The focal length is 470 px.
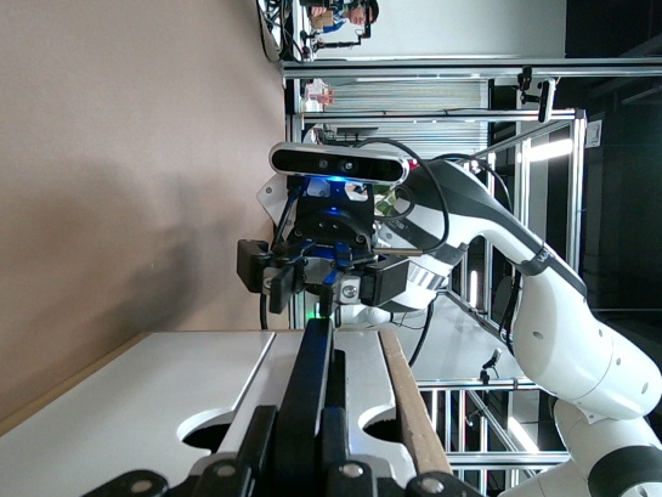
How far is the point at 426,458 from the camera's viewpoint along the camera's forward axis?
18.9 cm

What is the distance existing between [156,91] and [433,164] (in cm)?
30.8

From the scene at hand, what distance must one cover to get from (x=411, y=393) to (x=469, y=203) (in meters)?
0.338

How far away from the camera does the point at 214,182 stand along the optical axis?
626 mm

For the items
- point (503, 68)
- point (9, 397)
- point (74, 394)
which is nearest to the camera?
point (9, 397)

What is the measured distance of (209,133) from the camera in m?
0.603

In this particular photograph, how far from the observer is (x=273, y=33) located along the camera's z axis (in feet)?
3.961

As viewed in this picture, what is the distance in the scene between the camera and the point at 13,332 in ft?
0.782

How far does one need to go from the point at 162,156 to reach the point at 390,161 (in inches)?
8.77

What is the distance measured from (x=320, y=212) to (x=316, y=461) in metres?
0.249

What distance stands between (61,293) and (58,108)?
0.363ft

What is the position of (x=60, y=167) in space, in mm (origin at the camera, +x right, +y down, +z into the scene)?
(-163, -49, 280)

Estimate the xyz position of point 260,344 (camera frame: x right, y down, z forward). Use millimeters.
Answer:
(-53, 72, 353)

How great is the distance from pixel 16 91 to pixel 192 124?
0.976 ft

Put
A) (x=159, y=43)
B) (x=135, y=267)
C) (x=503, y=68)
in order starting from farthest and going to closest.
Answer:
(x=503, y=68)
(x=159, y=43)
(x=135, y=267)

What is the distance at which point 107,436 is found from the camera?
8.48 inches

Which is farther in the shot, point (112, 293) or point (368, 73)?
point (368, 73)

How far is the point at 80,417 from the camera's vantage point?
233 mm

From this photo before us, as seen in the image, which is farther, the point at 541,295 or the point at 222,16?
the point at 222,16

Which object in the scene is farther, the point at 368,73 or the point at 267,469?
the point at 368,73

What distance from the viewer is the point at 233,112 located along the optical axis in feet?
2.461

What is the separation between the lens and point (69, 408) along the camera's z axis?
0.242 meters

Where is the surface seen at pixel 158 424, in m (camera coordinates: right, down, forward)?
(-0.084, 0.086, 0.227)
